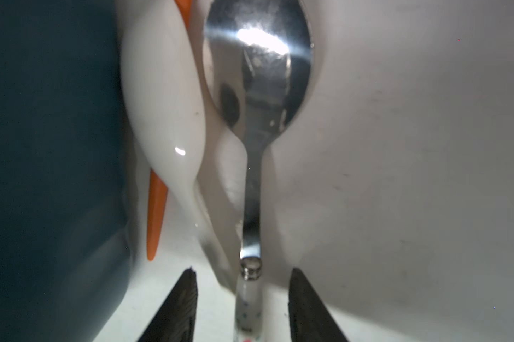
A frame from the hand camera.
<question>To slide the white glossy spoon located at x=163, y=94 horizontally in the image until it touches the white patterned handle located at x=249, y=311, which way does the white glossy spoon located at x=163, y=94 move, right or left?</question>
<answer>Right</answer>
<question>Sorting the white patterned handle located at x=249, y=311 and the white glossy spoon located at x=163, y=94 by pixel x in descending order, which comes first, the white glossy spoon located at x=163, y=94 or the white patterned handle located at x=249, y=311?</question>
<answer>The white patterned handle</answer>
